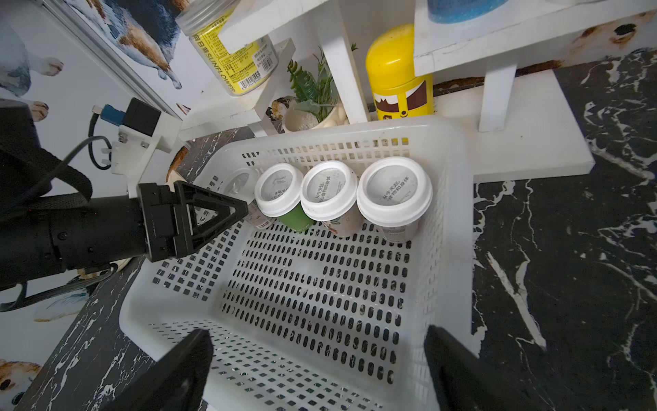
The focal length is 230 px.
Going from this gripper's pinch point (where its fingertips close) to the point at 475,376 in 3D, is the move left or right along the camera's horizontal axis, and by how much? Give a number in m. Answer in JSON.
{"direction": "right", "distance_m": 0.044}

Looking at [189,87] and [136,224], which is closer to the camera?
[136,224]

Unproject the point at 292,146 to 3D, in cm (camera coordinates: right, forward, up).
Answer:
(-3.5, 30.9, 7.7)

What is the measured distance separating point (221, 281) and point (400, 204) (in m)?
0.29

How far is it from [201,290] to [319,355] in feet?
0.65

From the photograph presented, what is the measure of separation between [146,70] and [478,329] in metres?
0.82

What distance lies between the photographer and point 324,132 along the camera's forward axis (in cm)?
27.9

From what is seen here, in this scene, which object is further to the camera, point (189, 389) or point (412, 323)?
point (412, 323)

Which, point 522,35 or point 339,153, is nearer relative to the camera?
point 522,35

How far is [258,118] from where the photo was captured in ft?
0.88

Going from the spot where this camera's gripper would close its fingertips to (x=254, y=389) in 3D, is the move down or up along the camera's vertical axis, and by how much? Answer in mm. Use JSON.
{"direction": "down", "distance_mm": 81}

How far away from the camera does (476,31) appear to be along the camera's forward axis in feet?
0.56

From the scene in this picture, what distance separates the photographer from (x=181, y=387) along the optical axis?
3.07 inches

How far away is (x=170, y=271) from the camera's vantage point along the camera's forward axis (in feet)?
1.02

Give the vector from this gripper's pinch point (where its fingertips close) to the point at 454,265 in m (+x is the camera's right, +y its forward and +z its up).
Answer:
(0.089, 0.055, 0.015)

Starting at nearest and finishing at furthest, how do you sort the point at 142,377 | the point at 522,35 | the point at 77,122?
the point at 142,377
the point at 522,35
the point at 77,122

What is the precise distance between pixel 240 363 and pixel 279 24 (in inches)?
10.91

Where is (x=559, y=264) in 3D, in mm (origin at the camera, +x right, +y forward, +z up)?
(220, 209, -48)

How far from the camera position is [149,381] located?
6.5 centimetres

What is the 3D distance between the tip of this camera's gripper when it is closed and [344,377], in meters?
0.17

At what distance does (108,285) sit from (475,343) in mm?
670

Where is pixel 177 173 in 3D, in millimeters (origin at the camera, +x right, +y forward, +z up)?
(-381, 621, 87)

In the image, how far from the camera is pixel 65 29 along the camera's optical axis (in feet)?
1.66

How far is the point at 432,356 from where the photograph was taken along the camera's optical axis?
89mm

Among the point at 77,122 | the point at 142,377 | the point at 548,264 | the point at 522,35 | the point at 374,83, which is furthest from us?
the point at 77,122

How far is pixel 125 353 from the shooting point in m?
0.38

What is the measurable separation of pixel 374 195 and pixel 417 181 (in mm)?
42
